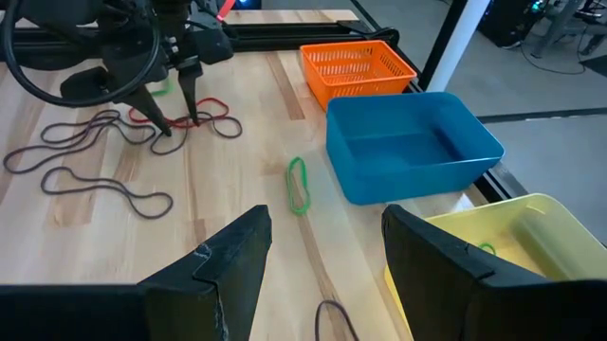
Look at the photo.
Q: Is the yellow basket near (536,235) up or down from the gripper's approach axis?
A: It's down.
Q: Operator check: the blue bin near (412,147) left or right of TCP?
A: The blue bin near (412,147)? right.
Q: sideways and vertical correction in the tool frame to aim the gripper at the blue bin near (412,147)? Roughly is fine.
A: You'd move 14 cm right and 7 cm down.
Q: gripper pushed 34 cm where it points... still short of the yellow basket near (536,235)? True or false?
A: False
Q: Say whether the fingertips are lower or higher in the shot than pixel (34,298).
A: The fingertips are higher in the shot.
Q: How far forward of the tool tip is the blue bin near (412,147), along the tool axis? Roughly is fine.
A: Around 32 cm forward.
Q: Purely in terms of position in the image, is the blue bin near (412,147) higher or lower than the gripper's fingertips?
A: In the image, the blue bin near (412,147) appears higher than the gripper's fingertips.
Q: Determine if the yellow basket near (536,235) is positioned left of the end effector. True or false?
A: False
